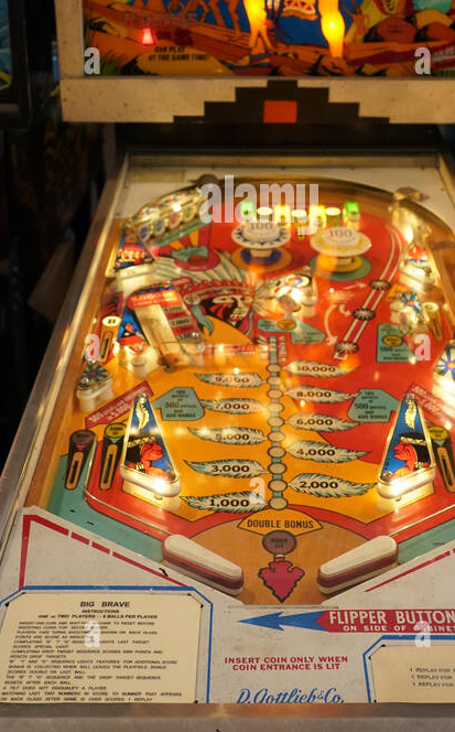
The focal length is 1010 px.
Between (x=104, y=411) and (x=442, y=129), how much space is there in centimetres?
123

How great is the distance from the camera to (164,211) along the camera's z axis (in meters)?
1.98

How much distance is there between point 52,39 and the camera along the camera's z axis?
7.05 feet

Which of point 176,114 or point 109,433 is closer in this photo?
point 109,433

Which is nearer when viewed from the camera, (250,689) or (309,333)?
(250,689)

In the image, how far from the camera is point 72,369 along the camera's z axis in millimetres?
1542

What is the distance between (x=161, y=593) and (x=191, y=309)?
620 millimetres

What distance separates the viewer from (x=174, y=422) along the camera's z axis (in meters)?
1.45

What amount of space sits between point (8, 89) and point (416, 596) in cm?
126

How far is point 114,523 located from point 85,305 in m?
0.49

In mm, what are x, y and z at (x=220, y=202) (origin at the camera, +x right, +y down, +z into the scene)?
(-14, -337, 2043)

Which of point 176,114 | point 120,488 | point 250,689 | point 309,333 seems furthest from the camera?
point 176,114

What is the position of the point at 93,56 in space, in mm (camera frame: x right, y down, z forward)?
(-263, -603, 1921)

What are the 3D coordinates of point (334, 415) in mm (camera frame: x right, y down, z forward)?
(154, 69, 1461)

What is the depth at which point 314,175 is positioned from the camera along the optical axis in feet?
6.92

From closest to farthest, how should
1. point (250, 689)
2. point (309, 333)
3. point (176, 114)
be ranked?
point (250, 689) → point (309, 333) → point (176, 114)

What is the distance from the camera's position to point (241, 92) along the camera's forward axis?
1.92m

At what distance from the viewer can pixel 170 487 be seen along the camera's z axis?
1337 mm

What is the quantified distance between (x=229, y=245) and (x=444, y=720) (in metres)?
1.08

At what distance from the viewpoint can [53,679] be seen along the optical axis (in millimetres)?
1075

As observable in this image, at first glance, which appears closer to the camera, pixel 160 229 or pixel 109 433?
pixel 109 433

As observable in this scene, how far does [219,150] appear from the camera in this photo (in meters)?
2.20

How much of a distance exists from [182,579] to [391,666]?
0.26m
